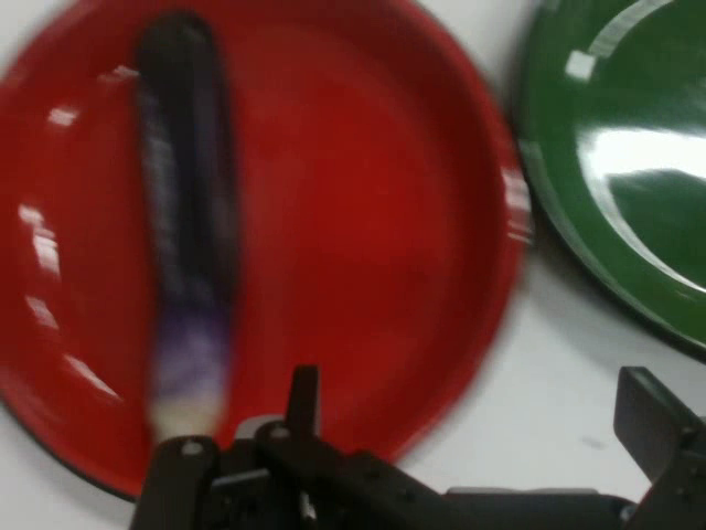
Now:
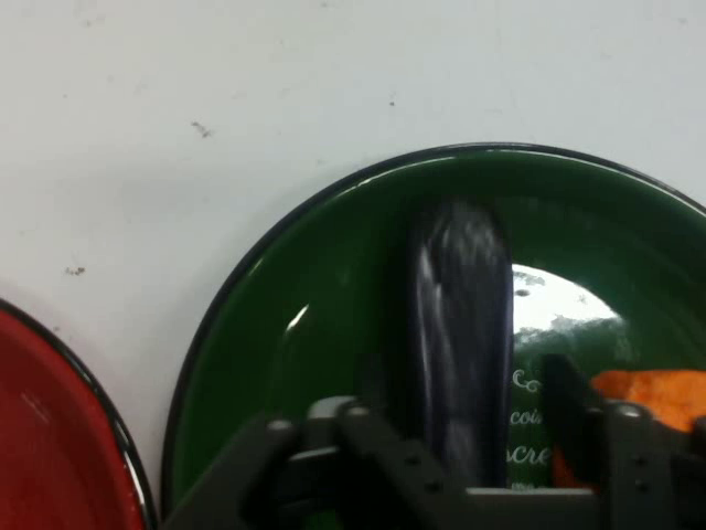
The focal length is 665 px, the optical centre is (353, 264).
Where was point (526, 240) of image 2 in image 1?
out of view
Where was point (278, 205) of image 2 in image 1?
out of view
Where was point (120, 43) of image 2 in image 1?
out of view
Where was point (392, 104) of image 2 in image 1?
out of view
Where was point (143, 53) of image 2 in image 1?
out of view
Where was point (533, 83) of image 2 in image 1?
out of view
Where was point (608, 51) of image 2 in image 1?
out of view
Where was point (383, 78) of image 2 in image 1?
out of view
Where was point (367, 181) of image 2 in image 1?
out of view
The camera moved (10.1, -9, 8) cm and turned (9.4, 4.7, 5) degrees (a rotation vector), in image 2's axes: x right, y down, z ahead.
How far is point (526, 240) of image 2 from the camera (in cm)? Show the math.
Same point in image 1: out of view, so can't triangulate
Estimated depth ≈ 26.4 cm
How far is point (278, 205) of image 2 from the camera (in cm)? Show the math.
Same point in image 1: out of view, so can't triangulate
Estimated depth ≈ 27.9 cm
